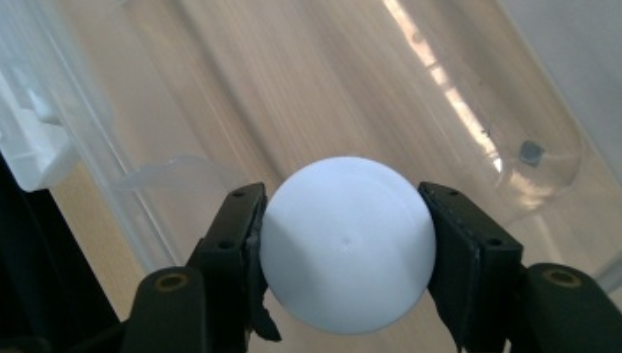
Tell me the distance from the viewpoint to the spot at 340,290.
I'd say 3.1 in.

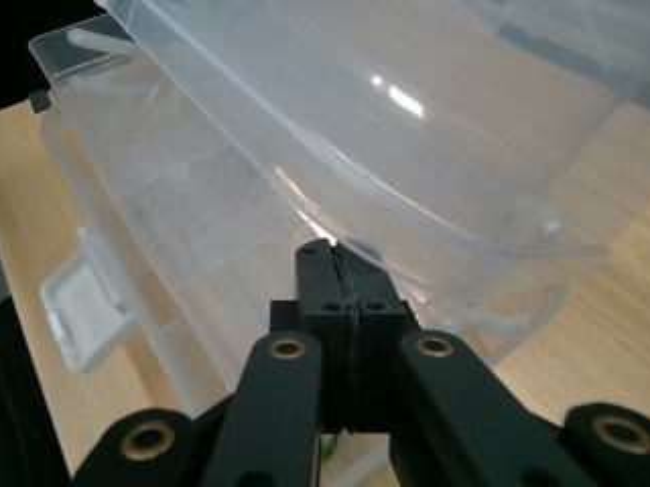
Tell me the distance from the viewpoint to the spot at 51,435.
I'd say 11.3 in.

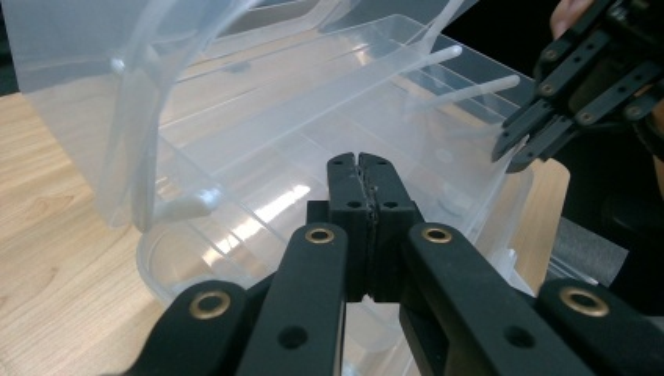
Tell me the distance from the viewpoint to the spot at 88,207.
I'd say 12.4 in.

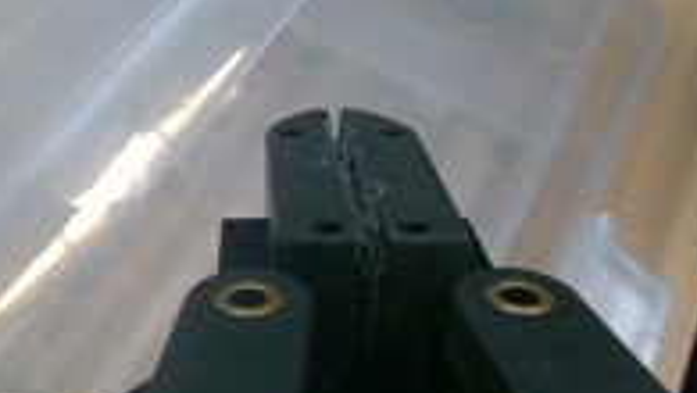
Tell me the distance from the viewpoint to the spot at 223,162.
I'd say 14.7 in.

